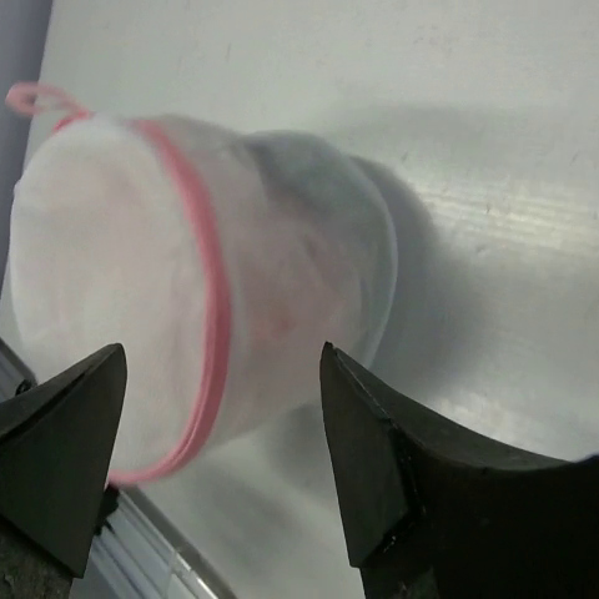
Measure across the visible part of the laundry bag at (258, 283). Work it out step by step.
True span ≈ 21.0 cm
Edge pixels: (10, 283), (393, 283)
Span in the image = 393 − 10 = 383 px
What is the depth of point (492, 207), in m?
0.245
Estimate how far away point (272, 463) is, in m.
0.337
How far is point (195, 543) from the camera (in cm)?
38.8
